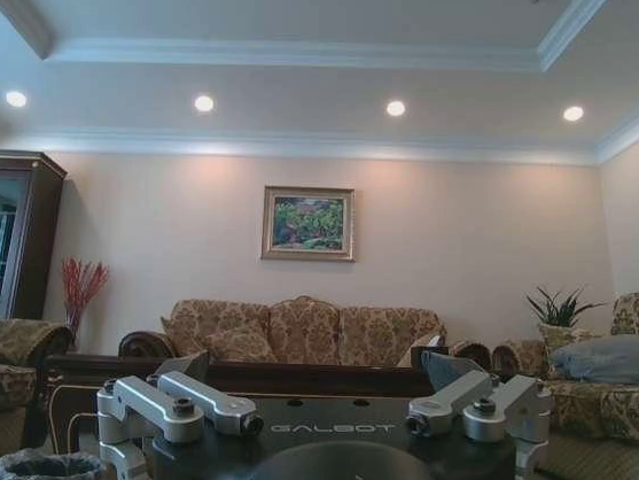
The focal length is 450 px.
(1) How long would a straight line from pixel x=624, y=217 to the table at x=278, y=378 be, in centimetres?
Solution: About 353.8 centimetres
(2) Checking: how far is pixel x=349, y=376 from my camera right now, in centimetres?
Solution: About 153.4 centimetres
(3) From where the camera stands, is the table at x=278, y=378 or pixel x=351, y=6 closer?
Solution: The table at x=278, y=378
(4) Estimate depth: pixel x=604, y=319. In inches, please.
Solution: About 145.6 inches
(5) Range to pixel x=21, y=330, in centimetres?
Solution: About 212.2 centimetres
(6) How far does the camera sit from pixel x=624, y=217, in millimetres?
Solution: About 3795 millimetres
